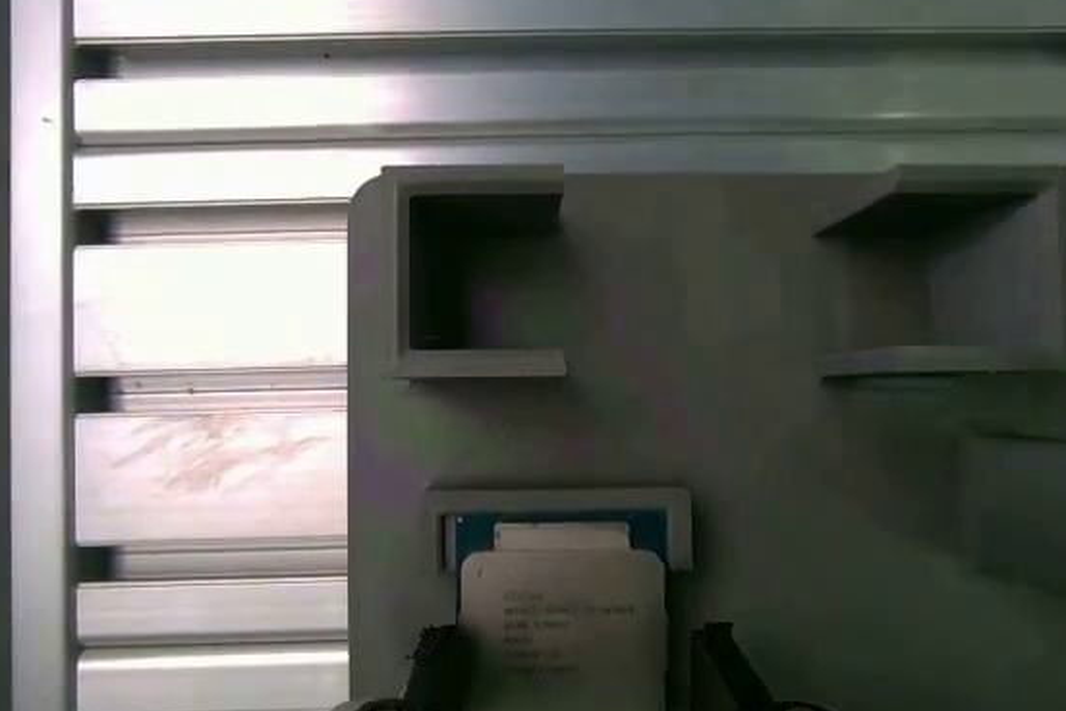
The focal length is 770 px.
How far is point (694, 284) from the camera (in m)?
0.18
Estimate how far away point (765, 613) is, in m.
0.17
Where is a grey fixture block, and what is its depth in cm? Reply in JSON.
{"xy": [951, 259], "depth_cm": 16.8}
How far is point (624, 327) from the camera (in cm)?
17.7
